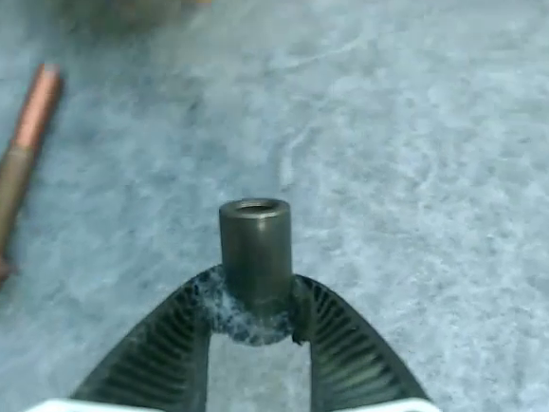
Q1. Tell me if the dark sleeve at <256, 248> is farther away than the copper bolt at <16, 177>. Reply YES or NO.
A1. NO.

Q2. What is the distance between the camera and pixel <243, 327>?
A2. That's 0.105 m.

Q3. Can you tell me whether pixel <548, 59> or pixel <311, 301> is closer to the camera?
A3. Should be pixel <311, 301>.

Q4. what depth is pixel <162, 14> at
A4. I'd say 0.151 m.

